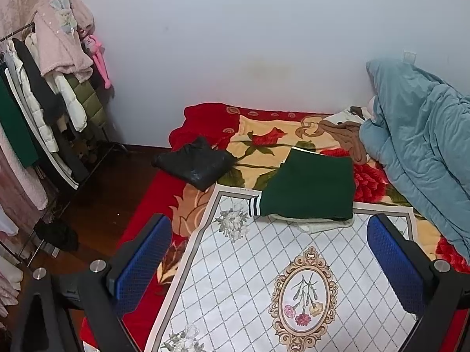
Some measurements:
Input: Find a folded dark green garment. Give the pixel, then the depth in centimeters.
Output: <311, 186>, 85 cm
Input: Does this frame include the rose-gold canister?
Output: no
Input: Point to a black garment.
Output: <193, 162>
